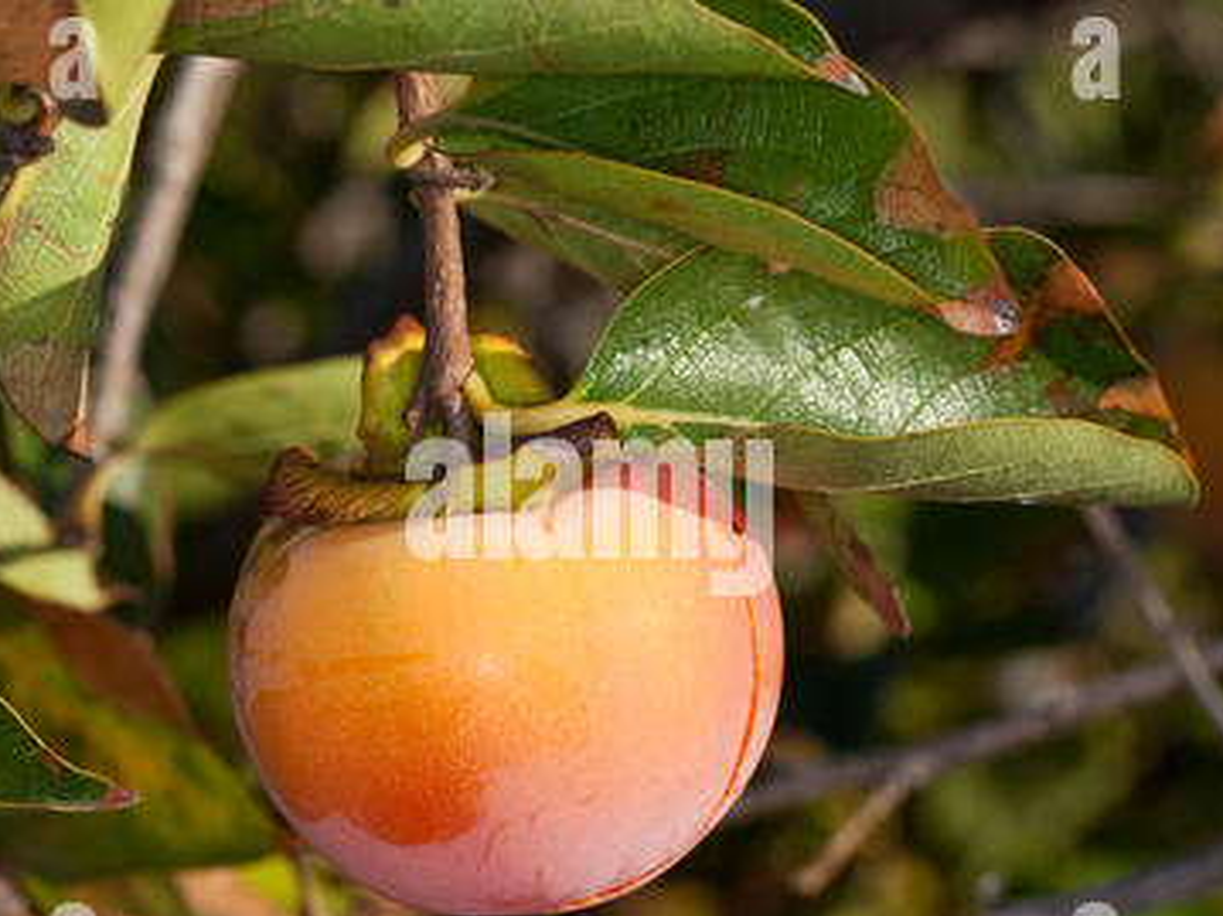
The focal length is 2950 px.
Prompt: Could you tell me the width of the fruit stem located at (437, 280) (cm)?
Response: It's about 0.5 centimeters across.

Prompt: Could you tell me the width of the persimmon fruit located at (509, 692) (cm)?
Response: It's about 6.9 centimeters across.

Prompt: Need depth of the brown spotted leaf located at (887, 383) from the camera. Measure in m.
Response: Depth: 0.392 meters.

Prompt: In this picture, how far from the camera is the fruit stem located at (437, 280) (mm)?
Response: The depth is 374 millimeters.

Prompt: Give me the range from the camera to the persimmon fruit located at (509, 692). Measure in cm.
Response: That's 37.3 centimeters.

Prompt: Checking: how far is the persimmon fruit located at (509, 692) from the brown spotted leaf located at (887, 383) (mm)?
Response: Approximately 67 millimeters.

